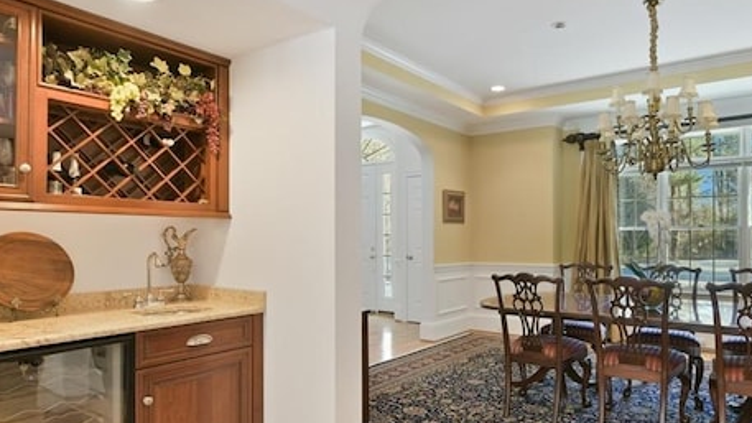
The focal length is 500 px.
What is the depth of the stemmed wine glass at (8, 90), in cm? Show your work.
Opposite edges: (8, 61), (8, 118)
Real size ≈ 21.9 cm
Size in pixels = 118 − 61 = 57 px
Depth = focal length × real size / size in pixels = 500 × 21.9 / 57 = 192.1 cm
